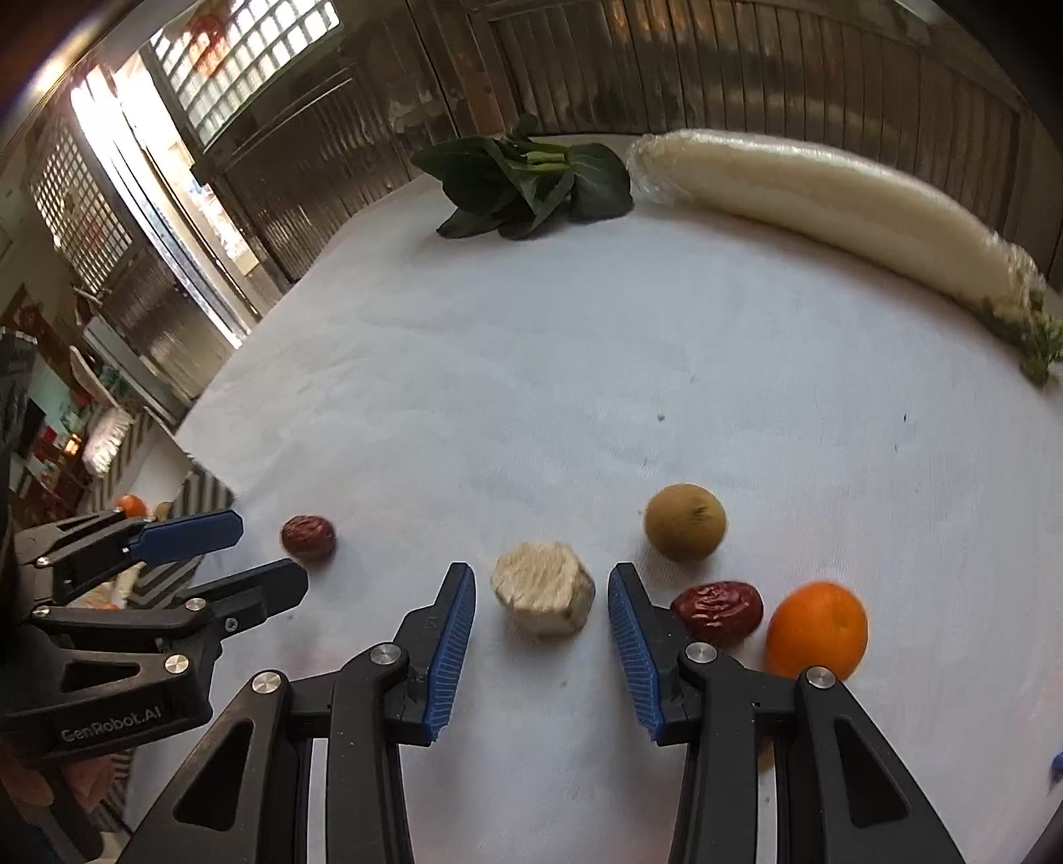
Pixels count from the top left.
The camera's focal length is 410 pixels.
**Find the true width of the pale ridged chunk seen at column 541, row 588.**
Close to 2.6 centimeters.

**What's farther from the viewpoint: the brown longan seen at column 684, row 531 or the orange seen at column 817, row 628?**
Farther: the brown longan

**I want to know how far the pale ridged chunk seen at column 541, row 588 is from the camera.**
It's roughly 11.3 centimeters from the lens.

